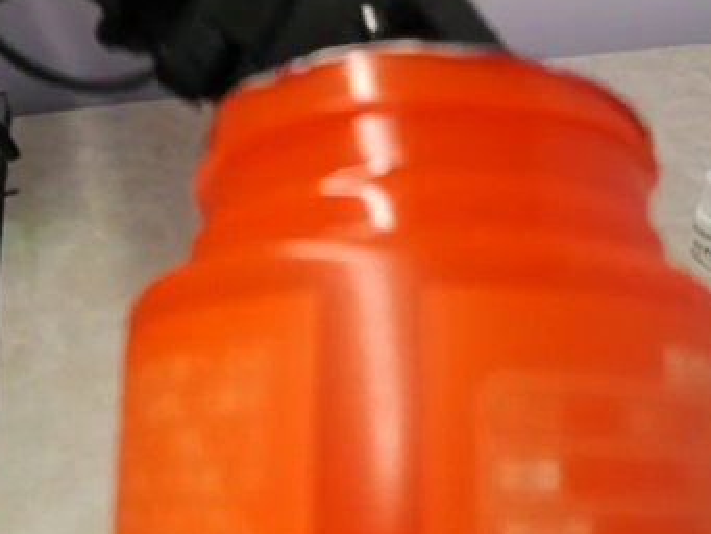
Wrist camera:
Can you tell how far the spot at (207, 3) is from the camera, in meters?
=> 0.252 meters
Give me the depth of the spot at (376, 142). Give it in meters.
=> 0.076 meters
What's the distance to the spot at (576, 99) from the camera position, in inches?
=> 3.1 inches
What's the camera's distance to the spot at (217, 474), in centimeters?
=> 6.9 centimeters
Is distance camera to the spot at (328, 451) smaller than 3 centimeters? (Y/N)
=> N
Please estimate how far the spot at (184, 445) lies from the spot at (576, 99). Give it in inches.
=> 1.5 inches
